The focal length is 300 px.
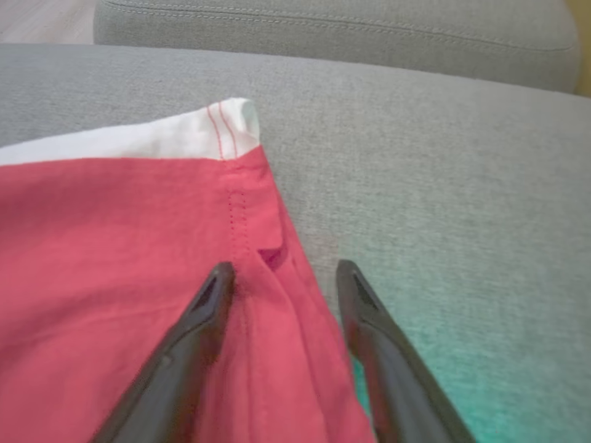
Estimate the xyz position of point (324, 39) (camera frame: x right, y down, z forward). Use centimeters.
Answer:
(2.8, -17.9, 31.3)

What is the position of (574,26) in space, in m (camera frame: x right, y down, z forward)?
(0.276, -0.194, 0.311)

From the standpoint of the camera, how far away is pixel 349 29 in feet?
1.012

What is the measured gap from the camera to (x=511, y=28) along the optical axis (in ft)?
0.983

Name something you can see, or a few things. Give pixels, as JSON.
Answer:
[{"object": "hem notch", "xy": [272, 255]}, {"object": "red garment", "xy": [39, 265]}, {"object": "grey sofa cushion", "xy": [470, 216]}, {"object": "white strip", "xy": [70, 144]}]

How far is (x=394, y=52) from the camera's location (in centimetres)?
31.1

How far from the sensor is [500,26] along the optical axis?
0.299 meters

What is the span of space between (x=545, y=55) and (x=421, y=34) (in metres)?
0.125

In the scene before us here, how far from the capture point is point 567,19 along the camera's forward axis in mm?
310

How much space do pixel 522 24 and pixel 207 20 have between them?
1.002ft

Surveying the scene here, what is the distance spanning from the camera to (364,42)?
31.1 cm

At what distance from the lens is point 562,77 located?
1.048 ft

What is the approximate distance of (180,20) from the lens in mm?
319
